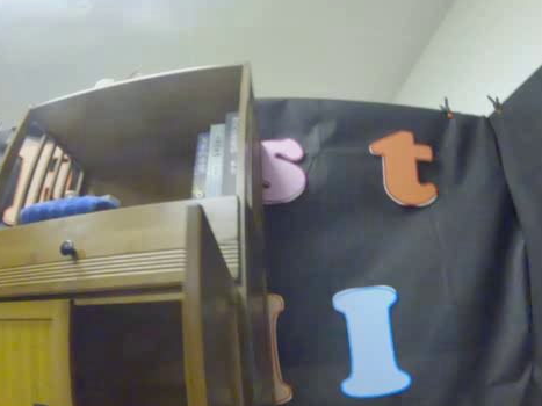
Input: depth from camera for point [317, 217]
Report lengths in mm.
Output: approximately 1020 mm
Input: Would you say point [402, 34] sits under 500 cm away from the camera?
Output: yes
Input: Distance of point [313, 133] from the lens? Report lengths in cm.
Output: approximately 119.8 cm
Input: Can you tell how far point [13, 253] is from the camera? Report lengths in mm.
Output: approximately 563 mm
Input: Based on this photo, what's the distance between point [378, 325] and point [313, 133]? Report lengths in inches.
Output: approximately 28.0 in
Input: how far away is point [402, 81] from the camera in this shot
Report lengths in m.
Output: approximately 2.752 m
